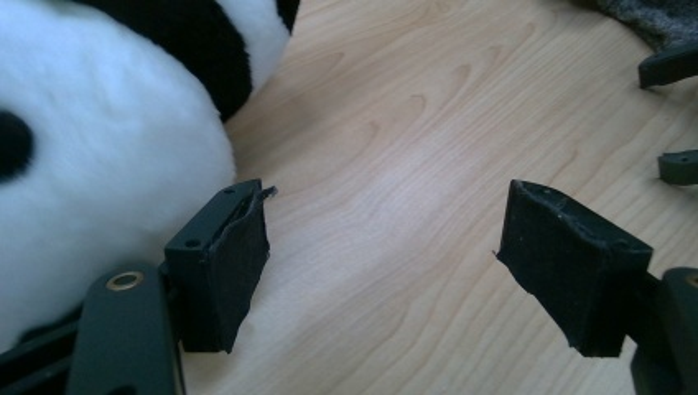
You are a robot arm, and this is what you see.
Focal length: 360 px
Give me the range from the camera to the spot at (358, 125). [cm] Tell me briefly.
Answer: 22.2 cm.
Depth of the spot at (448, 45) from the viewer (cm)? Tell me briefly.
Answer: About 26.8 cm.
Determine the distance from the spot at (358, 125) to the spot at (665, 148). [cm] Tell me briefly.
Answer: approx 20.6 cm
